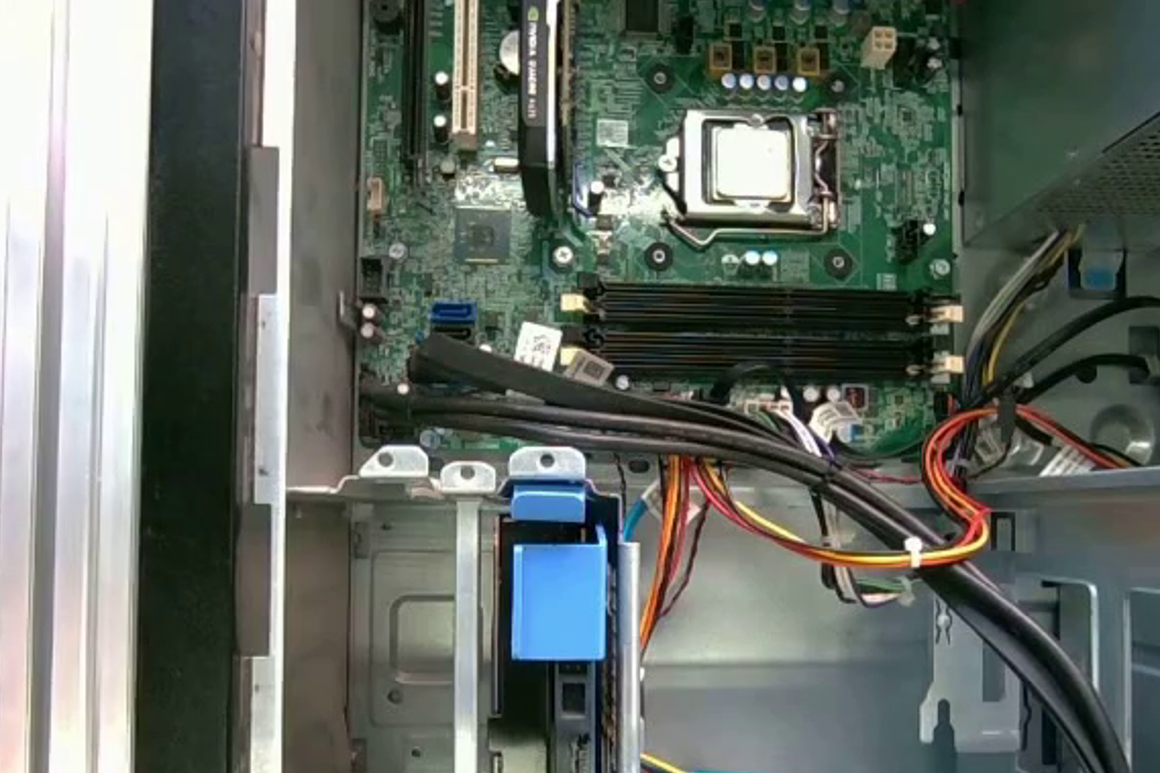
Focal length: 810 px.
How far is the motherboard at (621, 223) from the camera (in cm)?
33.8
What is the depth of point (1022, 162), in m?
0.306
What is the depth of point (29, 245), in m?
0.331
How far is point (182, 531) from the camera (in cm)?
16.1
